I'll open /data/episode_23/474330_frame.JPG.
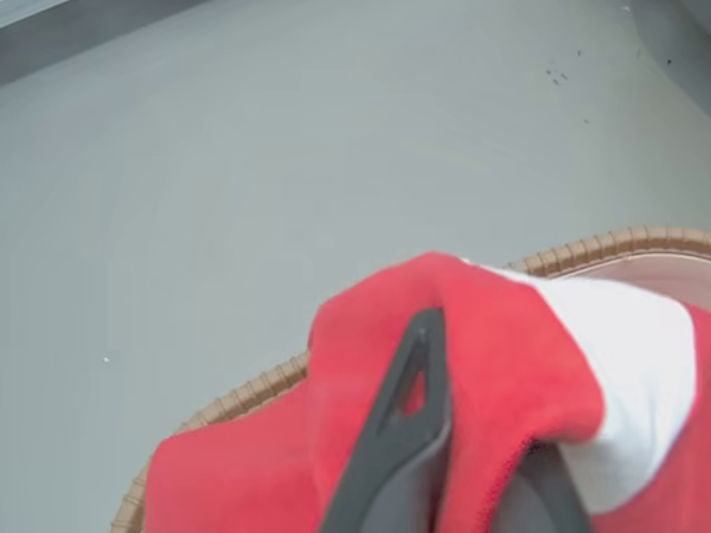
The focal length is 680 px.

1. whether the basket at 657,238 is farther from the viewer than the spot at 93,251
no
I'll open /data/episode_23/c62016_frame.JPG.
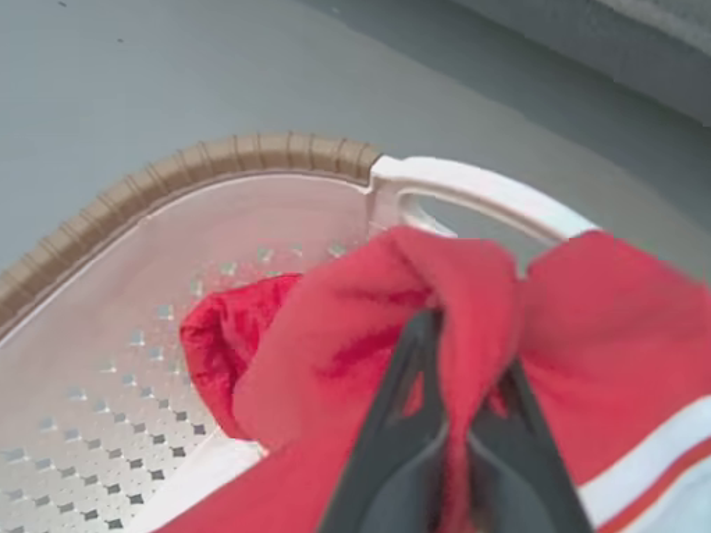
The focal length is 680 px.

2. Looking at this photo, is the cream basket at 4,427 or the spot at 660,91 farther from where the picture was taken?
the spot at 660,91
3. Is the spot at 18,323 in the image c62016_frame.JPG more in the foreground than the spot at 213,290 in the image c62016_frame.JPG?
yes
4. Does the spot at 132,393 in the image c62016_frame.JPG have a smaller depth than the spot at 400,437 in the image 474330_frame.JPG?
no
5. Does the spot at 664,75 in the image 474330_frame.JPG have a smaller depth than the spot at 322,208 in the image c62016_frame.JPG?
no
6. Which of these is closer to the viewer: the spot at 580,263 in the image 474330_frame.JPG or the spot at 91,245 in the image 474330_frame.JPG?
the spot at 580,263 in the image 474330_frame.JPG
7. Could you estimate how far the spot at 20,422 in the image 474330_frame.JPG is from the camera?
46.6 cm
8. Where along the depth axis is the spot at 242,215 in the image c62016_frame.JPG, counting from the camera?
22.6 cm
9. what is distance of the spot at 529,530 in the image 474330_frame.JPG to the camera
6.6 cm
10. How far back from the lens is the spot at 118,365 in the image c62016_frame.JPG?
23.2 cm
